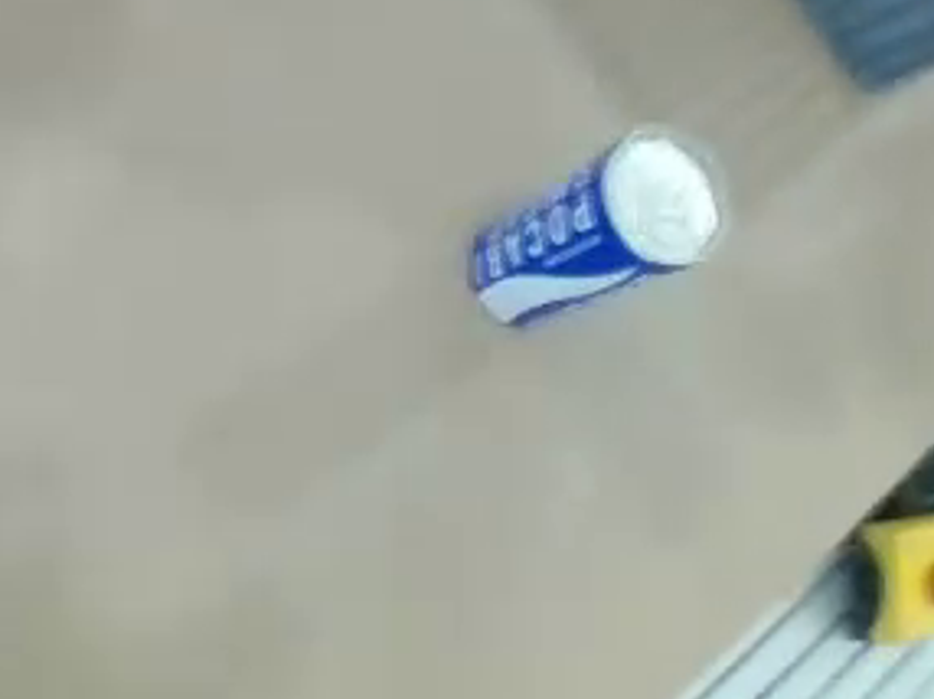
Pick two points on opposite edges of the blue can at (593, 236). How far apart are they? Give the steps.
True size ≈ 4.7 cm
Edge pixels: (560, 184), (625, 286)
Size in the image = √((625 - 560)² + (286 - 184)²) = 121 px
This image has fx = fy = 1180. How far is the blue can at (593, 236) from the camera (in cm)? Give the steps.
Depth = focal length × true size / size in the image = 1180 × 4.7 / 121 = 45.8 cm
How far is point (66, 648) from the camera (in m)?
0.455
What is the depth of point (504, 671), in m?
0.526
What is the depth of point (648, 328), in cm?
56.0
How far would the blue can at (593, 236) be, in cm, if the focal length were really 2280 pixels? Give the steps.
Depth = focal length × true size / size in the image = 2280 × 4.7 / 121 = 88.6 cm
